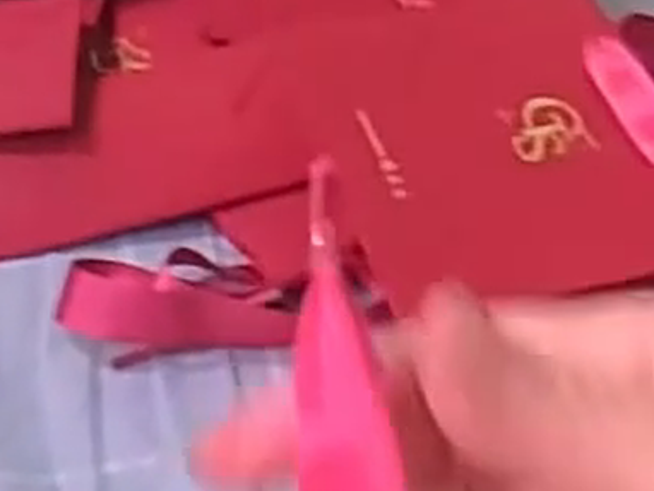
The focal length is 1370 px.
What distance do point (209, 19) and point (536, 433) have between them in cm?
38.8

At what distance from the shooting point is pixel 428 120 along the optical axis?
0.51 metres

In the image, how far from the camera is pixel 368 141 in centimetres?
50.1

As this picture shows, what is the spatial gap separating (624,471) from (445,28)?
0.37 metres

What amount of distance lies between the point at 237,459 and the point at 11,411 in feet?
0.75

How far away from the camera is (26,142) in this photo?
1.715 feet

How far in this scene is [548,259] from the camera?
0.48 metres

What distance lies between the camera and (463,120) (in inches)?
20.28

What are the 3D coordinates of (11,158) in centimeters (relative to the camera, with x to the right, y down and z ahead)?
(-12.1, -3.3, 51.9)

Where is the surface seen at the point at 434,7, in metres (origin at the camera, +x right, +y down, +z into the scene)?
(0.043, -0.095, 0.550)

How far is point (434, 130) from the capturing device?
0.51 m

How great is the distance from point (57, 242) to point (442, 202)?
0.14 metres

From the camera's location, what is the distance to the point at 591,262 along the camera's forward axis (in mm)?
484

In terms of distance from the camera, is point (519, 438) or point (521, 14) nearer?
point (519, 438)

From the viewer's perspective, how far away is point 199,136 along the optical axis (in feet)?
1.68

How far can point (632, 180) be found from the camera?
1.660 ft

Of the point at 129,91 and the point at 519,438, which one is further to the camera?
the point at 129,91

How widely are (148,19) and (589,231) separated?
213 millimetres

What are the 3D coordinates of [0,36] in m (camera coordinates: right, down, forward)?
(-0.134, -0.086, 0.555)

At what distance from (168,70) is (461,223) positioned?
0.447ft
